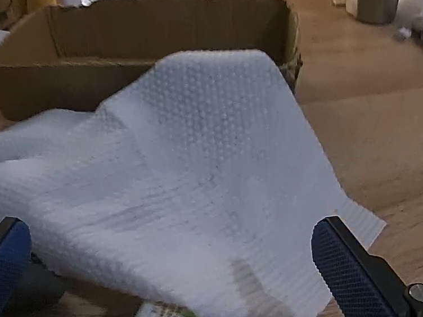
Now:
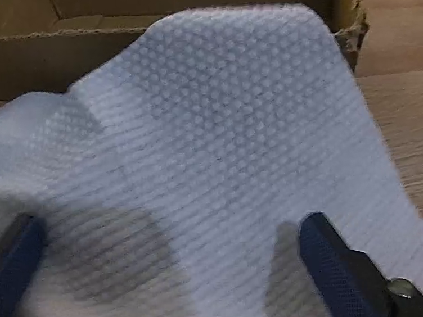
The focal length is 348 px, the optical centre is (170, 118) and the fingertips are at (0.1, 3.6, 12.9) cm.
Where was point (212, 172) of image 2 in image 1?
[200, 157]
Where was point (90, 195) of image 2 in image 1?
[117, 168]
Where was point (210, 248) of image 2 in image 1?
[201, 204]
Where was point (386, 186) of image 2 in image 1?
[322, 172]
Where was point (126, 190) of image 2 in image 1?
[141, 165]
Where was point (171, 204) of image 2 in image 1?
[173, 175]
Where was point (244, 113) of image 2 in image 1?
[221, 118]
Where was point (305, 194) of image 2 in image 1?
[264, 174]
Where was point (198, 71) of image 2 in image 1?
[190, 91]
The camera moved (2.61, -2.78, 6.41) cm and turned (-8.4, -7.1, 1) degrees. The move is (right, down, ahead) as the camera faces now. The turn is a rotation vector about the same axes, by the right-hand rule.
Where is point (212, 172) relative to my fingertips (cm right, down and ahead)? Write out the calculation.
Match in image 1: (200, 157)
Lens distortion: small
Without the rotation = (200, 157) rotated by (8.4, 7.1, -1) degrees = (244, 105)
Shift in y = 105 - 172 = -67 px
Pixels from centre = 105 - 118 = -13 px
Depth = (focal length · move down - pixels from centre · move ahead) / shift = (348 · (-2.78) - (-13) · 6.41) / (-67) = (-967.44 - (-83.33)) / (-67) = -884.11 / (-67) = 13.2 cm
Right of the camera = (x - centre x) · depth / focal length = (212 - 170) · 13.2 / 348 = 1.6 cm
Down from the camera = (y - centre y) · depth / focal length = (172 - 118) · 13.2 / 348 = 2.0 cm
Offset = (right, down, depth) - fingertips = (1.6, 2.0, 13.2) - (0.1, 3.6, 12.9) = (1.5, -1.6, 0.3) cm
Would the fingertips close on that exact spot? maybe
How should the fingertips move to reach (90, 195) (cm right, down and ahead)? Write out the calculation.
Match in image 1: (117, 168)
Lens distortion: small
Without the rotation = (117, 168) rotated by (8.4, 7.1, -1) degrees = (161, 117)
Shift in y = 117 - 195 = -78 px
Pixels from centre = 117 - 118 = -1 px
Depth = (focal length · move down - pixels from centre · move ahead) / shift = (348 · (-2.78) - (-1) · 6.41) / (-78) = (-967.44 - (-6.41)) / (-78) = -961.03 / (-78) = 12.3 cm
Right of the camera = (x - centre x) · depth / focal length = (90 - 170) · 12.3 / 348 = -2.8 cm
Down from the camera = (y - centre y) · depth / focal length = (195 - 118) · 12.3 / 348 = 2.7 cm
Offset = (right, down, depth) - fingertips = (-2.8, 2.7, 12.3) - (0.1, 3.6, 12.9) = (-2.9, -0.9, -0.6) cm
Would the fingertips close on that exact spot? maybe
